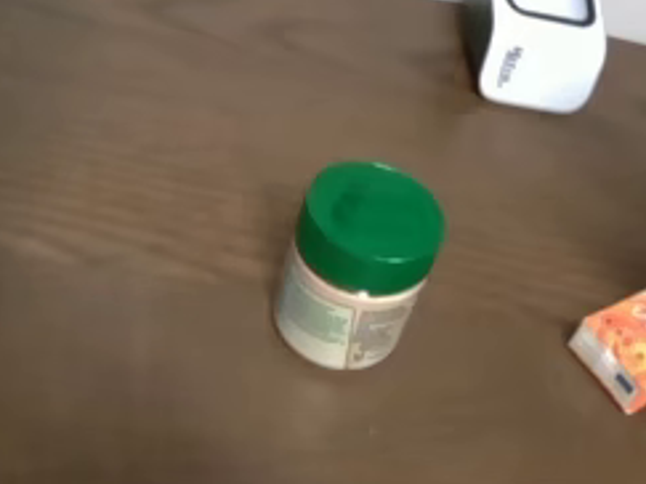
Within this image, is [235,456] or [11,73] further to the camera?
[11,73]

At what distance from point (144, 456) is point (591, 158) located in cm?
38.2

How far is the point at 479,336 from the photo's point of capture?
46.3 centimetres

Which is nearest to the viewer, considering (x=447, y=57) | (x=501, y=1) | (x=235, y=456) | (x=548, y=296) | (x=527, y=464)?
(x=235, y=456)

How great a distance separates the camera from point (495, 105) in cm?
62.0

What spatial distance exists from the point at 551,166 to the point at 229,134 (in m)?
0.220

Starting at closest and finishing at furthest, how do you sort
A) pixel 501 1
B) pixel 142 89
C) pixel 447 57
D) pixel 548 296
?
pixel 548 296, pixel 142 89, pixel 501 1, pixel 447 57

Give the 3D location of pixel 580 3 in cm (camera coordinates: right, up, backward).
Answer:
(18.4, 16.9, -60.6)

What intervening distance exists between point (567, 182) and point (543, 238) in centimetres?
6.5

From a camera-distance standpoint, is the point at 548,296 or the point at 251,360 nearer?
the point at 251,360

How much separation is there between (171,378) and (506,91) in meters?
0.336

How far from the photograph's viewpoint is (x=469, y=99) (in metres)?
0.616

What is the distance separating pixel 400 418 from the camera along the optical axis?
416 millimetres

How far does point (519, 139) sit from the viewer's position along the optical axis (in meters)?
0.596

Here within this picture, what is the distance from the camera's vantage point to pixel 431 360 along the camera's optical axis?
0.444 m

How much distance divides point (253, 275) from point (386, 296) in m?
0.098

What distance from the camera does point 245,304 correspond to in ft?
1.450

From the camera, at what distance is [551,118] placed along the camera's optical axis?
625 mm

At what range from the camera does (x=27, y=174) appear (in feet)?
1.542

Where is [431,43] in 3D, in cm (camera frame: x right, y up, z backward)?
(8.4, 15.0, -65.5)

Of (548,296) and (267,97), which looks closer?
(548,296)

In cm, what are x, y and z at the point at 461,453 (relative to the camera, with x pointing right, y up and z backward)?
(6.7, -10.1, -41.0)

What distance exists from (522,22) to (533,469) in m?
0.313
